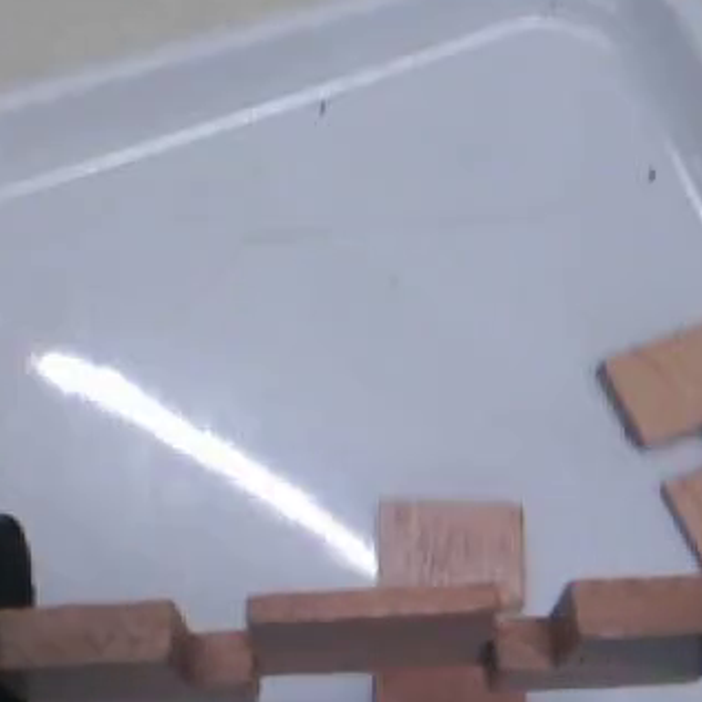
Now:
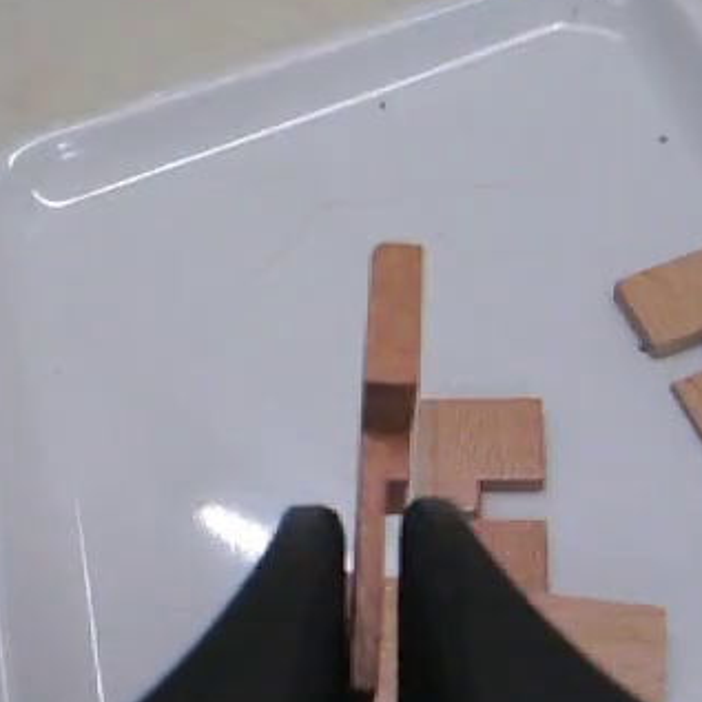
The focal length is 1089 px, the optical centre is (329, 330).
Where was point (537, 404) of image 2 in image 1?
[515, 514]
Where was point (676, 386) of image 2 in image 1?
[667, 486]
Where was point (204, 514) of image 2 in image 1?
hidden
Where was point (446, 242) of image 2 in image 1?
[399, 293]
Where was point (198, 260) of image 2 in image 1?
[102, 302]
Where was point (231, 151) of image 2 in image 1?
[139, 158]
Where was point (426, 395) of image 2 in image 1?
[382, 492]
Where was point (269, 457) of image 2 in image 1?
[197, 568]
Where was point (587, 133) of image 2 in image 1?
[564, 161]
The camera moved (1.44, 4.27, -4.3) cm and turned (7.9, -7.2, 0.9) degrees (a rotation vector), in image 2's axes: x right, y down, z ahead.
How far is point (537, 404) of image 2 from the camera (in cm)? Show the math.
Match in image 1: (515, 514)
Lens distortion: small
Without the rotation = (515, 514) rotated by (-7.9, 7.2, -0.9) degrees = (673, 677)
Shift in y = 677 − 404 = 273 px
Pixels from centre = 677 − 330 = 347 px
Depth = (focal length × move down − pixels from centre × move ahead) / shift = (1089 × 4.27 − 347 × (-4.3)) / 273 = (4650.03 − (-1492.1)) / 273 = 6142.13 / 273 = 22.5 cm
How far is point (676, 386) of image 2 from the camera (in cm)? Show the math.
Match in image 1: (667, 486)
Lens distortion: small
Without the rotation = (667, 486) rotated by (-7.9, 7.2, -0.9) degrees = (841, 649)
Shift in y = 649 − 386 = 263 px
Pixels from centre = 649 − 330 = 319 px
Depth = (focal length × move down − pixels from centre × move ahead) / shift = (1089 × 4.27 − 319 × (-4.3)) / 263 = (4650.03 − (-1371.7)) / 263 = 6021.73 / 263 = 22.9 cm
